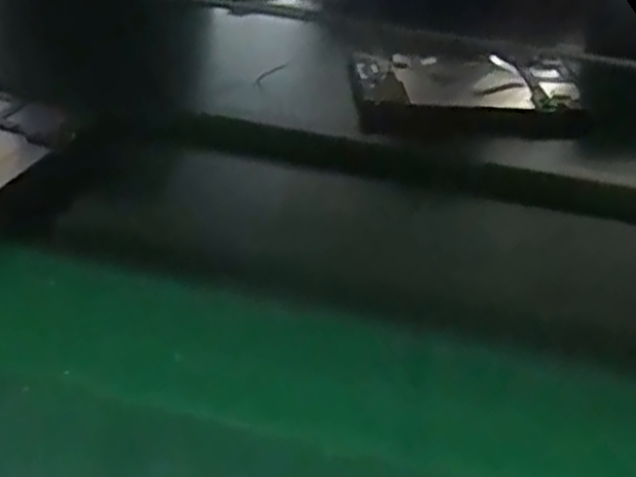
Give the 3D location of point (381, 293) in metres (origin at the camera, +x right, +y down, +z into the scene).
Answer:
(0.050, 0.044, 0.592)

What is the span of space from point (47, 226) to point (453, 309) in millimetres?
327

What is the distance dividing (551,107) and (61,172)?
478mm

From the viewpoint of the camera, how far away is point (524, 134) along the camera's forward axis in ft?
2.479

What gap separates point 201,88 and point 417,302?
46.8cm

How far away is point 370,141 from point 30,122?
311 mm

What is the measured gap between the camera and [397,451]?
425mm

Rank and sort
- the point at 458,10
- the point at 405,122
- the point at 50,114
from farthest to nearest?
the point at 458,10, the point at 405,122, the point at 50,114

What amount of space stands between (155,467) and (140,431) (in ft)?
0.091

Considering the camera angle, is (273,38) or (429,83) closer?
(429,83)

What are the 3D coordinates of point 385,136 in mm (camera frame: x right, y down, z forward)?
(66, -100, 730)

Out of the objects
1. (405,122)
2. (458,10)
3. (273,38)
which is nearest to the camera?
(405,122)

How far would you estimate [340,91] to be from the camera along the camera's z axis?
100.5cm

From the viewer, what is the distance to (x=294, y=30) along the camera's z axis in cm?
97.0

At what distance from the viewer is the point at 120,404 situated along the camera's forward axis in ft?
1.490

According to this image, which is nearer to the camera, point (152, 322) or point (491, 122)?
point (152, 322)

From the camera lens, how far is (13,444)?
480 millimetres

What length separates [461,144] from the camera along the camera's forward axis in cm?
74.0

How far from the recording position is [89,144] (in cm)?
58.2

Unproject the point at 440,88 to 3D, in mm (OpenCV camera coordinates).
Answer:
(131, -161, 800)

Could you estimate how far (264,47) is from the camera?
964 millimetres

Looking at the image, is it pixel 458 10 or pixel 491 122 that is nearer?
pixel 491 122
